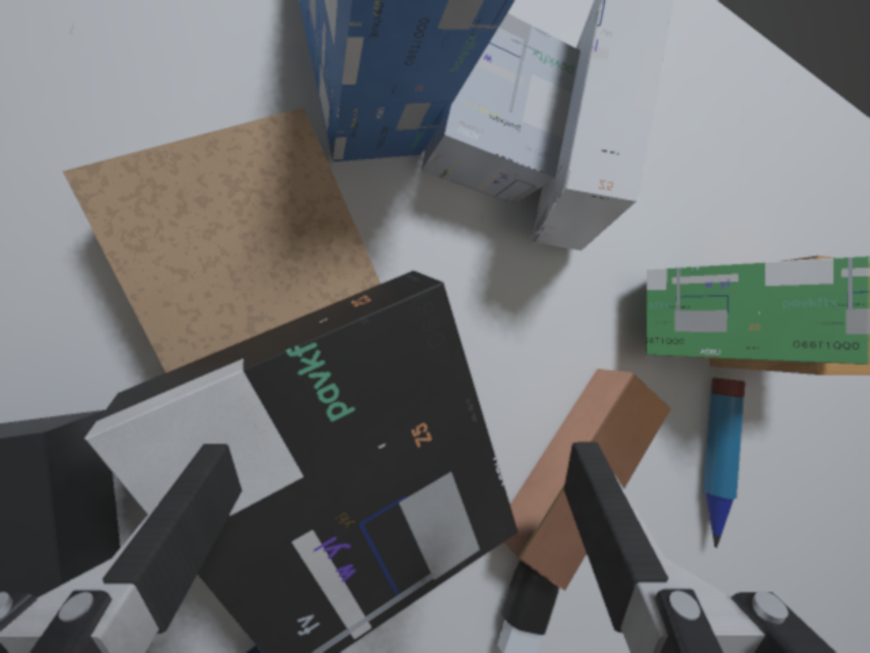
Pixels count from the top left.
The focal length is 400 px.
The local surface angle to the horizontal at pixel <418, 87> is 90°.
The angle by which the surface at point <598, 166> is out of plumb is 70°.
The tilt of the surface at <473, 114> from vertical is 90°.
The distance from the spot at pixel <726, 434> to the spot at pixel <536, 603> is 164 mm.
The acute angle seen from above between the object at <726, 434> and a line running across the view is 83°.
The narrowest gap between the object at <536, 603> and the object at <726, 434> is 120 mm.
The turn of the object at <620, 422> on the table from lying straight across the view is 52°.
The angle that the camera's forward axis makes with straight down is 17°.
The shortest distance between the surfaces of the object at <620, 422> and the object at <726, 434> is 61 mm.
